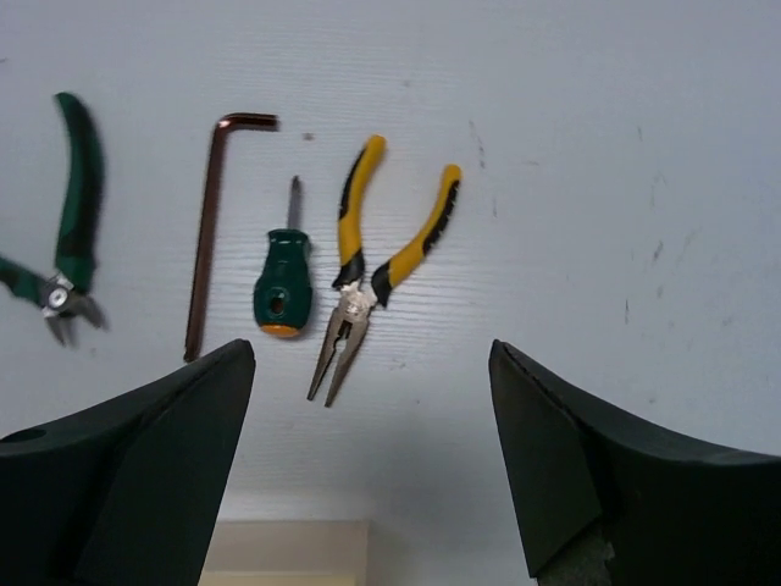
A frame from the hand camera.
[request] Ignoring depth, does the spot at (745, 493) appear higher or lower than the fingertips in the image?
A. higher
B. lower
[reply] B.
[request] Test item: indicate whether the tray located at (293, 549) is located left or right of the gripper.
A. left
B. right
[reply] A.
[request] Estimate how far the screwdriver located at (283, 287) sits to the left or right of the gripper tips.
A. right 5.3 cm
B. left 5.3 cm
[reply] B.
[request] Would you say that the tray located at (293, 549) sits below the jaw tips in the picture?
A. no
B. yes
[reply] B.
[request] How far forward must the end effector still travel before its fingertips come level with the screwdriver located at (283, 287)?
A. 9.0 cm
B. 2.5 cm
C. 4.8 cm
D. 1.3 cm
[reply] A.
